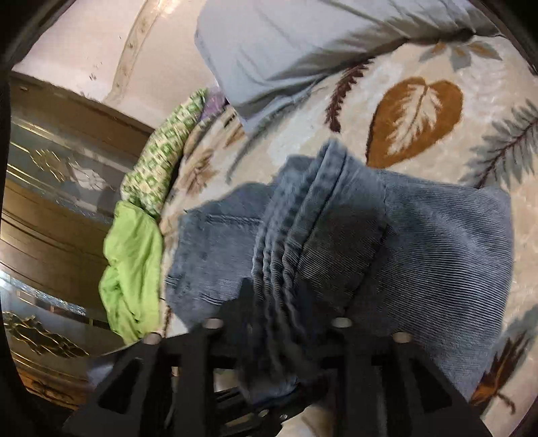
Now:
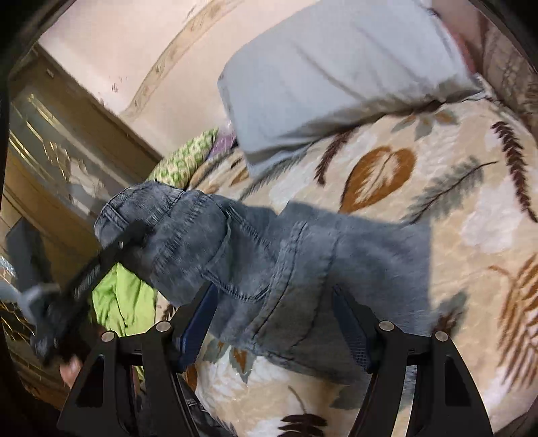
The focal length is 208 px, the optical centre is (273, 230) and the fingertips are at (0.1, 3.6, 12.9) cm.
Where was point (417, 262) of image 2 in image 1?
[503, 253]
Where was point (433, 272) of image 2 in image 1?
[512, 272]
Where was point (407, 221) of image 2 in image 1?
[470, 185]
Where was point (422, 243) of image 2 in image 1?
[507, 221]
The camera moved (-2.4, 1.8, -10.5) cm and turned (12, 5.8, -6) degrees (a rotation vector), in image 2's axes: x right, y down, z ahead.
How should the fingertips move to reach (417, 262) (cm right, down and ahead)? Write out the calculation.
In image 1: (503, 253)
Lens distortion: too large to triangulate
Estimated depth: about 19.5 cm
Right of the camera: about 16.5 cm
Down from the camera: about 3.6 cm
From the fingertips = (right, down, depth) - fingertips = (16.5, 3.6, 19.5) - (0.1, 3.6, 12.9) = (16.4, 0.0, 6.6) cm
Is that point where the fingertips would close? no
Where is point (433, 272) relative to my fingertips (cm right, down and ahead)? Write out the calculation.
In image 1: (512, 272)
Lens distortion: too large to triangulate
Estimated depth: about 18.5 cm
Right of the camera: about 18.6 cm
Down from the camera: about 4.9 cm
From the fingertips = (right, down, depth) - fingertips = (18.6, 4.9, 18.5) - (0.1, 3.6, 12.9) = (18.5, 1.3, 5.6) cm
Is that point where the fingertips would close? no
